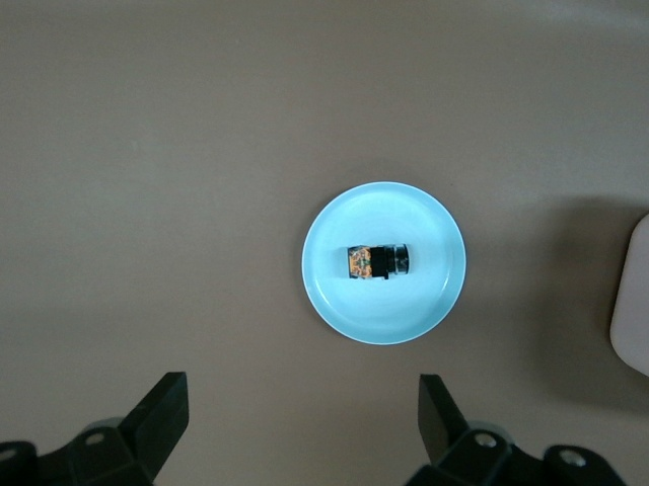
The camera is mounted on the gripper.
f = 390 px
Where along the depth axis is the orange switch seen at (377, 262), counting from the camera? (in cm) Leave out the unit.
43.0

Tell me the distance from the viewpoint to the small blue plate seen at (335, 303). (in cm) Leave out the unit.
46.2

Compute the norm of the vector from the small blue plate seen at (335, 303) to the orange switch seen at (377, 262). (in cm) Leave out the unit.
7.4

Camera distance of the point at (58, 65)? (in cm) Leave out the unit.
44.1

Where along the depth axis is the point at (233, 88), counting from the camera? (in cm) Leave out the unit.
44.6

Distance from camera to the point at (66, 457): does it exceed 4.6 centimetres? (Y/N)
Y

